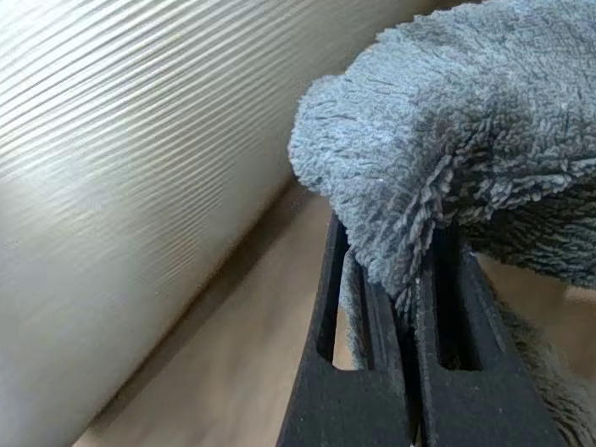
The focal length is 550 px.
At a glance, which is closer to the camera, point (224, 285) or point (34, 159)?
point (34, 159)

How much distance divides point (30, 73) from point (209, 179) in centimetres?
7.7

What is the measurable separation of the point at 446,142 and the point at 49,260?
0.22 m

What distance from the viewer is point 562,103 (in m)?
0.11

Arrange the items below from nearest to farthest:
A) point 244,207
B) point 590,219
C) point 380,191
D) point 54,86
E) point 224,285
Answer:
point 380,191, point 590,219, point 54,86, point 244,207, point 224,285

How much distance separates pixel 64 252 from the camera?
0.848ft

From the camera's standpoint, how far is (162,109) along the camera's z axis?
0.710 ft

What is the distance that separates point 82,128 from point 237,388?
0.636 ft

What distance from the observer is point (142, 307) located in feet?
0.96

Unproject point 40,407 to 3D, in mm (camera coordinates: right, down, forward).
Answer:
(-152, 110, 340)

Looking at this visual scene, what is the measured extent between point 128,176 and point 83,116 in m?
0.03

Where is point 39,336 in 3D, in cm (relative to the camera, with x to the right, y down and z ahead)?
(-13.4, 5.9, 29.7)

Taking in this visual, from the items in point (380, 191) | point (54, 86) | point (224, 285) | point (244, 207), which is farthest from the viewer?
point (224, 285)

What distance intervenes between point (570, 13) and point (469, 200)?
0.06m

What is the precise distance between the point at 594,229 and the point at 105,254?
20.8 centimetres

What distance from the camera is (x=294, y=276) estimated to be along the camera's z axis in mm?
308

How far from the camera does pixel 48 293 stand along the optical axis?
277mm

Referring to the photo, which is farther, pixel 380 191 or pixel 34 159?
pixel 34 159

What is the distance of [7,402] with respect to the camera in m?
0.33

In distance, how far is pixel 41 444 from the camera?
0.37 m

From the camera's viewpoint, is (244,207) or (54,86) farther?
(244,207)

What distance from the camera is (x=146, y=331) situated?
0.31 metres

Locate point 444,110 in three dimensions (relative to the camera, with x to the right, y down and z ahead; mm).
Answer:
(27, -21, 98)
